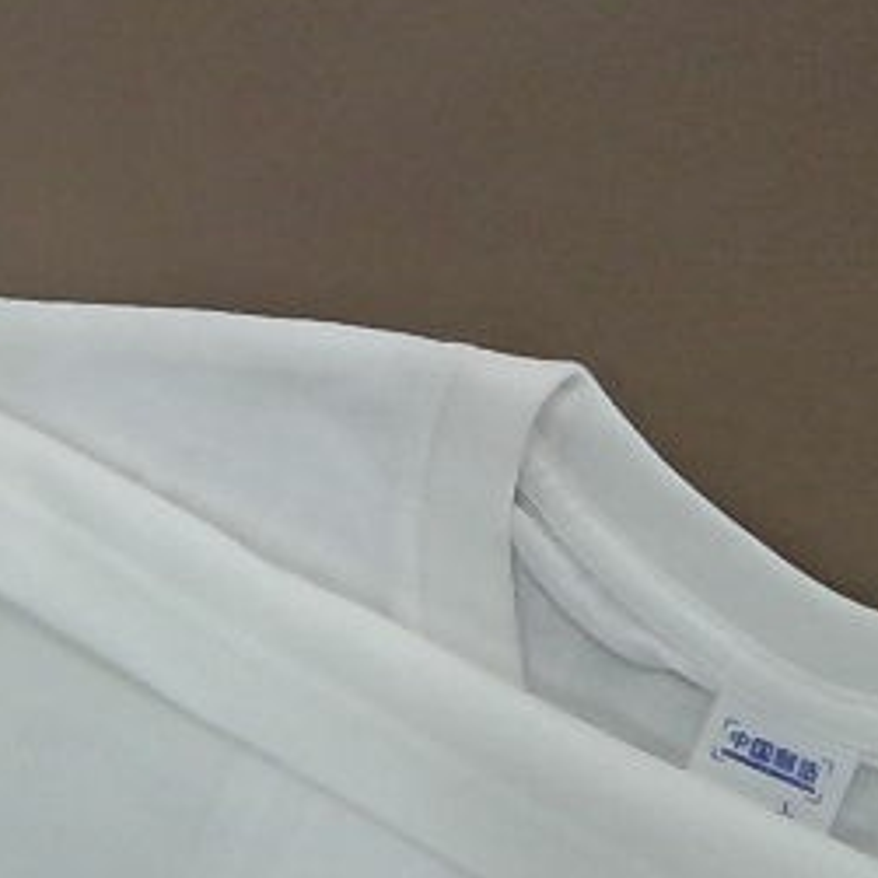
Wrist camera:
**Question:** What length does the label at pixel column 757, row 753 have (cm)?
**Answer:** 3.0

